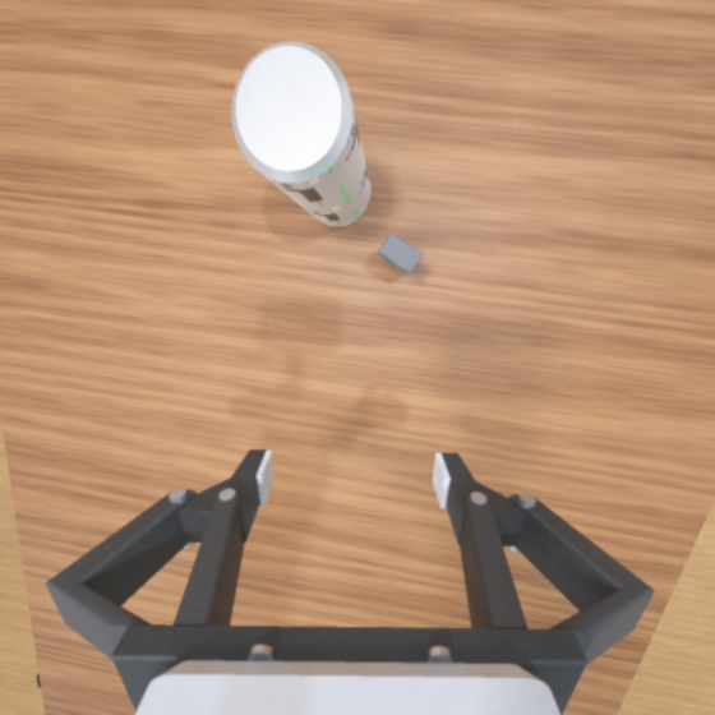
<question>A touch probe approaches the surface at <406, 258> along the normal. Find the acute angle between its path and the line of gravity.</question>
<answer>about 0°</answer>
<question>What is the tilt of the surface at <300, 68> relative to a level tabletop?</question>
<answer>about 0°</answer>
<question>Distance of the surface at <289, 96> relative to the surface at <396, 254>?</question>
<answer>about 0.10 metres</answer>
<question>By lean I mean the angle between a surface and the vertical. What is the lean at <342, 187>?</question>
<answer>about 0°</answer>
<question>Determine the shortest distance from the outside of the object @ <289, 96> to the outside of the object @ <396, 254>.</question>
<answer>about 0.03 metres</answer>
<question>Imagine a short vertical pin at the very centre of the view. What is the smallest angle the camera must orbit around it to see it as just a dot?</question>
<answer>about 15°</answer>
